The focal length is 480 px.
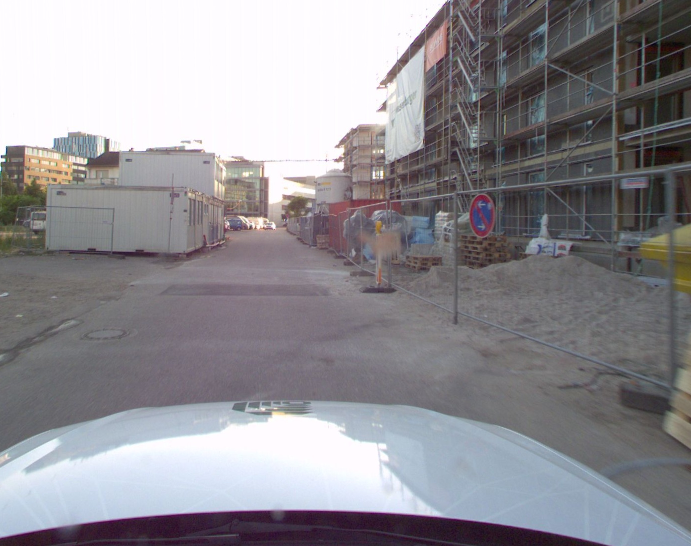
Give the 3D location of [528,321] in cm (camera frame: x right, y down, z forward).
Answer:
(262, 66, 787)

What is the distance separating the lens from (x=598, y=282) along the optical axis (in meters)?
11.0

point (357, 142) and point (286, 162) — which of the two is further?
point (357, 142)

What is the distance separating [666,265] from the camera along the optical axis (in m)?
4.99

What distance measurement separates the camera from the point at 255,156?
3704 centimetres

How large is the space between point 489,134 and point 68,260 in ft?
61.4

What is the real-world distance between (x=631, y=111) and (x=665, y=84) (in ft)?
9.44

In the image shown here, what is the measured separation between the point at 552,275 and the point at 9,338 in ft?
33.7

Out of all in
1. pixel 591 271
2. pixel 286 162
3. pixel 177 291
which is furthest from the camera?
pixel 286 162

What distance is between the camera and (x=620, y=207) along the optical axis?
15.1 meters

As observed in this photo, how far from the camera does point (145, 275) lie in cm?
1354

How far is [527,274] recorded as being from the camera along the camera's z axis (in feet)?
37.3

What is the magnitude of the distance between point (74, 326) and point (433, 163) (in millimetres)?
24102

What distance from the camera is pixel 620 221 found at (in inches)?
598

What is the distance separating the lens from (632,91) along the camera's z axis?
13.0 meters

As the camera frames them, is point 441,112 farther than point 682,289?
Yes

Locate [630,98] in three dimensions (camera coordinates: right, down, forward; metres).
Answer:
(7.20, -4.53, 13.46)

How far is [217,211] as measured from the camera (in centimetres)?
3049

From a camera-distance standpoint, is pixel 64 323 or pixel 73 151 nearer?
pixel 64 323

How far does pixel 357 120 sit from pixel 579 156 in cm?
4065

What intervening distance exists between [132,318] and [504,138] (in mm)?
16403

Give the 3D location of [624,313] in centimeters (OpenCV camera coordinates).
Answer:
(425, 56, 853)

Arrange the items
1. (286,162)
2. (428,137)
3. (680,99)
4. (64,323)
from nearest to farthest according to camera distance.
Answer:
(64,323) < (680,99) < (428,137) < (286,162)
